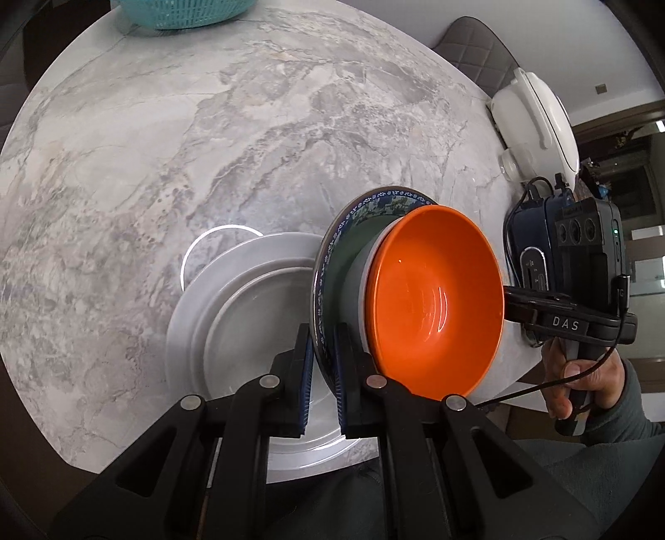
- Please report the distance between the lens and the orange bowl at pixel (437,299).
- It's 16.2 cm away.
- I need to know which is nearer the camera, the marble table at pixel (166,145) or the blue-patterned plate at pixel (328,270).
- It's the blue-patterned plate.
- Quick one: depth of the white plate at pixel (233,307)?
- 18.7 cm or so.
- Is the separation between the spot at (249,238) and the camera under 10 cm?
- no
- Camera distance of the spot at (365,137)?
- 28.1 cm or so.
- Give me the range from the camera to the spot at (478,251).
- It's roughly 14.6 cm from the lens.
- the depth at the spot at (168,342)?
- 15.6 cm or so.
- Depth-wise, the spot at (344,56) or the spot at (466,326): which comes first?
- The closer one is the spot at (466,326).
